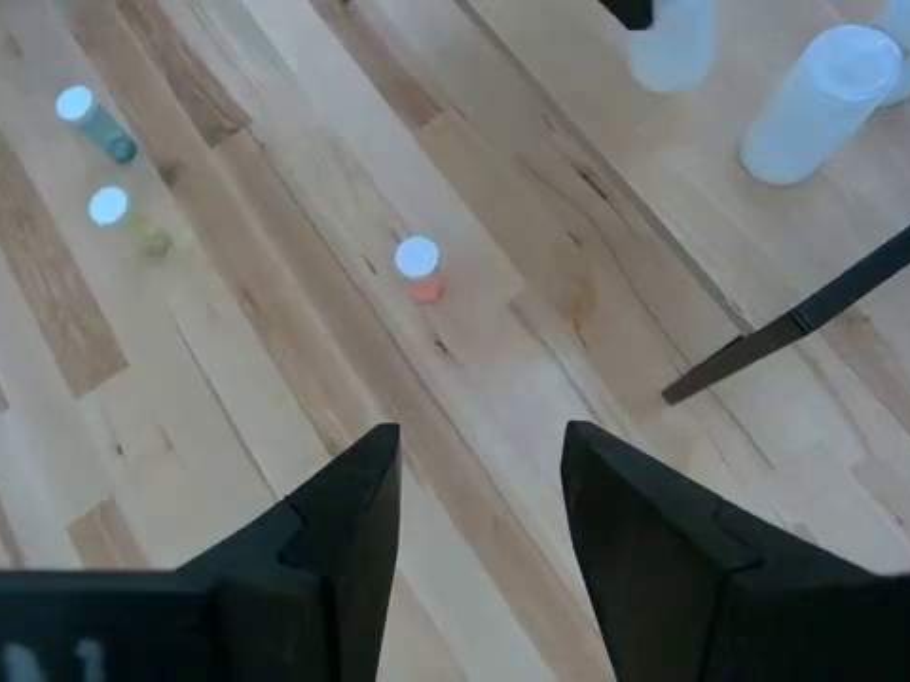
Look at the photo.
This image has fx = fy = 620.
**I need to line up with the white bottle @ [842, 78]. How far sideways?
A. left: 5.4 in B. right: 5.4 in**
B.

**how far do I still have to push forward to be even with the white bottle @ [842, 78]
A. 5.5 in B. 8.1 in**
A.

